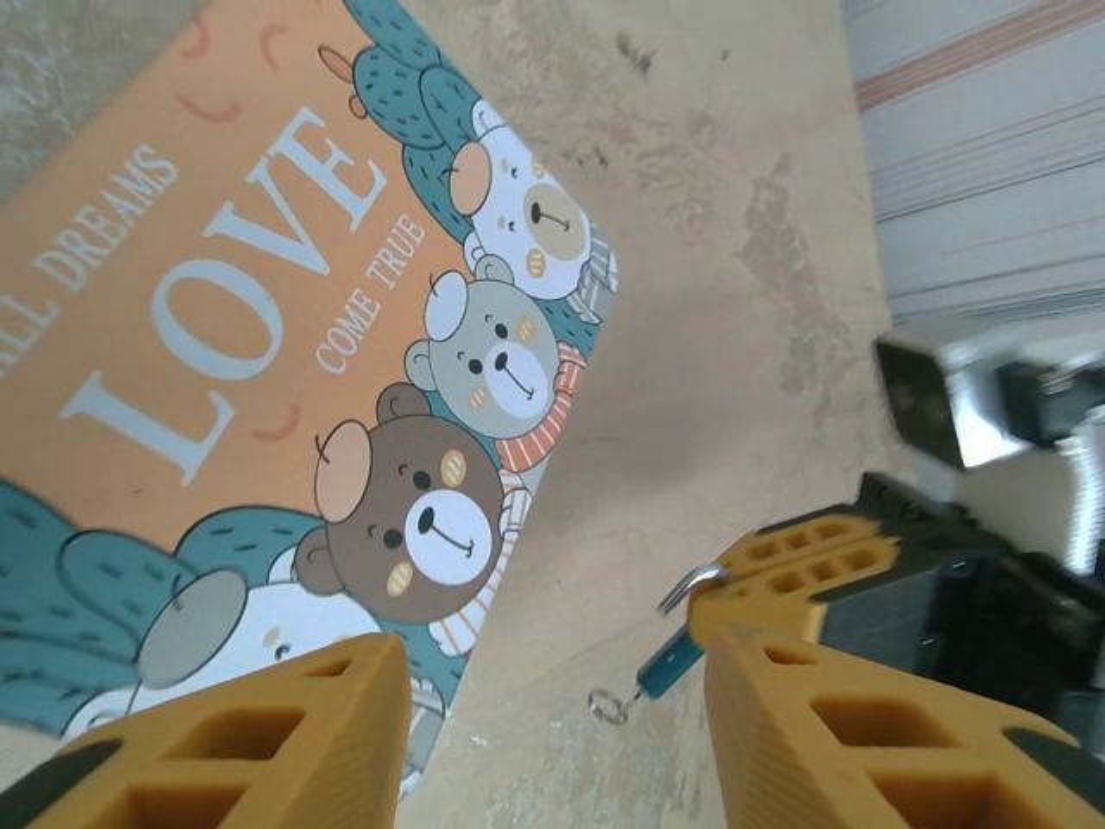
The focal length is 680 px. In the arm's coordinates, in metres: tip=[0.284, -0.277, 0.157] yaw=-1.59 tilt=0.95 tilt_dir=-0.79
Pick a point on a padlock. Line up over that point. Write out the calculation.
Padlock: pixel (667, 657)
Where the gripper would land: (321, 608)
Error right in the image ≈ 0.120 m
Error up in the image ≈ -0.025 m
Image right, in the arm's axes = (cos(yaw), sin(yaw)) = (cos(-1.59), sin(-1.59)) = (-0.019, -1.000)
Image up, in the arm's axes = (-sin(yaw), cos(yaw)) = (1.000, -0.019)
Move = error right × image right + error up × image up = 0.120 × (-0.019, -1.000) + (-0.025) × (1.000, -0.019) = (-0.027, -0.120) m
Goal = tip + move = (0.284, -0.277) + (-0.027, -0.120) = (0.257, -0.397) m
Distance to move = √((-0.027)² + (-0.120)²) = 0.123 m
Lined up before moving (within 0.02 m)? 0.123 ≥ 0.02, so no
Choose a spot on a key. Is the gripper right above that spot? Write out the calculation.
Key: pixel (608, 700)
Where the gripper would land: (321, 608)
Error right in the image ≈ 0.177 m
Error up in the image ≈ -0.061 m
Image right, in the arm's axes = (cos(yaw), sin(yaw)) = (cos(-1.59), sin(-1.59)) = (-0.019, -1.000)
Image up, in the arm's axes = (-sin(yaw), cos(yaw)) = (1.000, -0.019)
Move = error right × image right + error up × image up = 0.177 × (-0.019, -1.000) + (-0.061) × (1.000, -0.019) = (-0.064, -0.176) m
Goal = tip + move = (0.284, -0.277) + (-0.064, -0.176) = (0.220, -0.453) m
Distance to move = √((-0.064)² + (-0.176)²) = 0.187 m
Lined up (within 0.02 m)? 0.187 ≥ 0.02, so no
